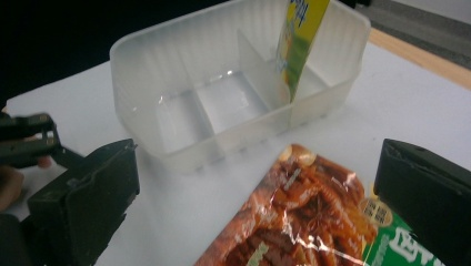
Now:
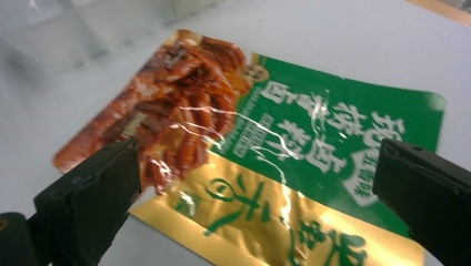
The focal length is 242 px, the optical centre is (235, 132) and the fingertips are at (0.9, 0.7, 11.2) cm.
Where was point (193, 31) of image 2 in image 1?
[307, 148]
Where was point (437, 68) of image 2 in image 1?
out of view
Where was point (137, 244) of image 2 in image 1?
out of view
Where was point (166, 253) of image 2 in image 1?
out of view
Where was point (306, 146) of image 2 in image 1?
out of view
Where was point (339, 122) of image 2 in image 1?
out of view
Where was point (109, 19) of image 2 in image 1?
[235, 137]
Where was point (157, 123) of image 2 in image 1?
[280, 260]
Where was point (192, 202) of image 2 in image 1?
out of view
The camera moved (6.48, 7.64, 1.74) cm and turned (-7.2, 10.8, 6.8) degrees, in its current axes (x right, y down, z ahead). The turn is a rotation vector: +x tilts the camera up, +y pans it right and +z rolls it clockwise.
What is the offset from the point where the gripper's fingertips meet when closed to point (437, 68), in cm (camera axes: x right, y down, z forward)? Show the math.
Same point in image 1: out of view, so can't triangulate
Estimated depth ≈ 20.7 cm
Right of the camera ≈ 17.5 cm
Down from the camera ≈ -5.6 cm
Offset = (right, down, depth) - fingertips = (17.5, -5.6, 20.7) - (0.9, 0.7, 11.2) = (16.6, -6.3, 9.5) cm
Would closing now pinch that exact spot? no
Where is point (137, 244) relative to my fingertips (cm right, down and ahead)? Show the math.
Same point in image 1: out of view, so can't triangulate
Estimated depth ≈ 14.8 cm
Right of the camera = (x - centre x) · depth / focal length = (137 - 235) · 14.8 / 242 = -6.0 cm
Down from the camera = (y - centre y) · depth / focal length = (244 - 132) · 14.8 / 242 = 6.8 cm
Offset = (right, down, depth) - fingertips = (-6.0, 6.8, 14.8) - (0.9, 0.7, 11.2) = (-6.9, 6.1, 3.6) cm
Would closing now pinch that exact spot? no
